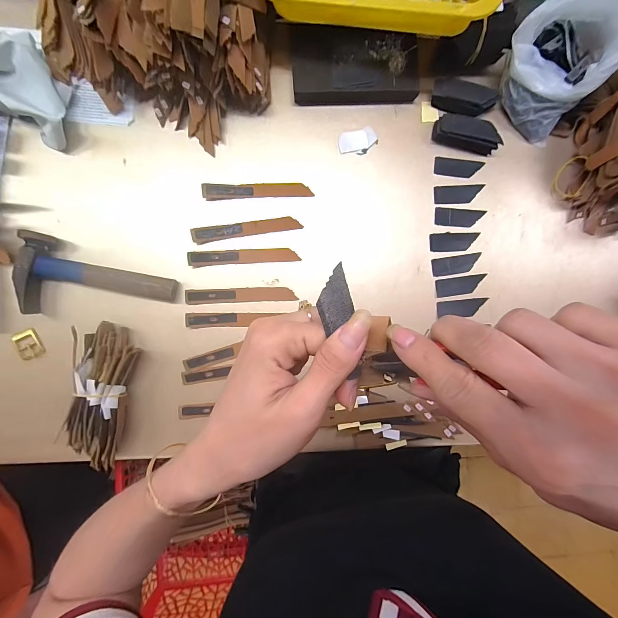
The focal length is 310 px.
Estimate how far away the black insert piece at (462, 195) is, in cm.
40.5
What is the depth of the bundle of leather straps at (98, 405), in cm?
33.9
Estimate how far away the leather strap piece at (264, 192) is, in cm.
37.1
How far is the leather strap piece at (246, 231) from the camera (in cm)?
36.6
